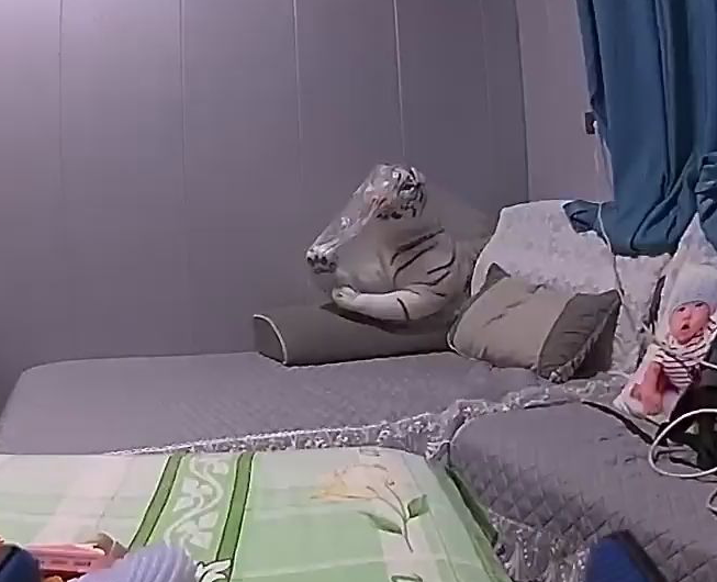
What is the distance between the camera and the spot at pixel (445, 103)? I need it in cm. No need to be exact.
253
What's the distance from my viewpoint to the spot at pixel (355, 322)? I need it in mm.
2113
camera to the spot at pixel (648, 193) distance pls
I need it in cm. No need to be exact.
185
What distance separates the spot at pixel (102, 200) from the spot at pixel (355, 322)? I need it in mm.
895
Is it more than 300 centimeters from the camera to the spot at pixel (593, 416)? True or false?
false
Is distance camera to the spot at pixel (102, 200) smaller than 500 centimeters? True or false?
true
